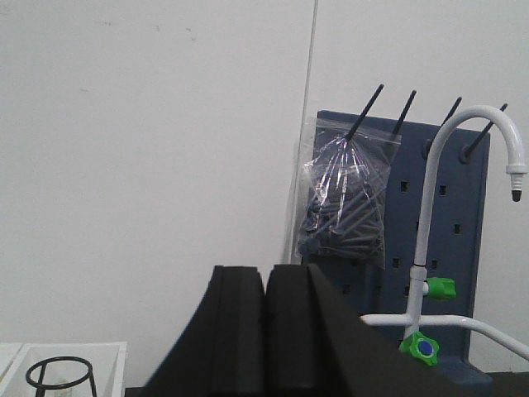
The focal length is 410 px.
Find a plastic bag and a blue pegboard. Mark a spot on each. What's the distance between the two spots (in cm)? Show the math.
Plastic bag: pixel (348, 173), depth ≈ 77.4 cm
Blue pegboard: pixel (374, 289), depth ≈ 83.9 cm
Difference across the image ≈ 24.4 cm
Depth difference = 83.9 - 77.4 = 6.5 cm
Straight-line distance = √(difference across the image² + depth difference²) = √(24.4² + 6.5²) = 25.3 cm
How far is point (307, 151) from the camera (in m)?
0.80
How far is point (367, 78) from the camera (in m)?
0.83
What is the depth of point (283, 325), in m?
0.09
